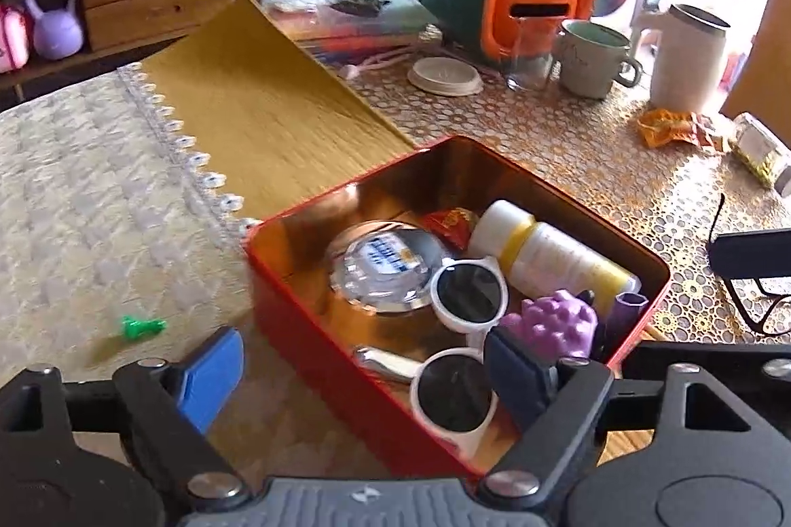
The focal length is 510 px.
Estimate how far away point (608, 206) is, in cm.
40.1
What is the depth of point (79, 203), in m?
0.376
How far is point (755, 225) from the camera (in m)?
0.387
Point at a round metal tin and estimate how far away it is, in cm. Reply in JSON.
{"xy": [383, 264], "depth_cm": 26.9}
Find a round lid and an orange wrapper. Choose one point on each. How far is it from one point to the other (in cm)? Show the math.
Round lid: at (445, 74), depth ≈ 55.4 cm
Orange wrapper: at (679, 129), depth ≈ 47.6 cm
Difference in the image plane ≈ 26.3 cm
Depth difference = 55.4 − 47.6 = 7.8 cm
Distance = √(difference in the image plane² + depth difference²) = √(26.3² + 7.8²) = 27.4 cm
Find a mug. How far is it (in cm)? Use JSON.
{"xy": [594, 57], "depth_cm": 51.1}
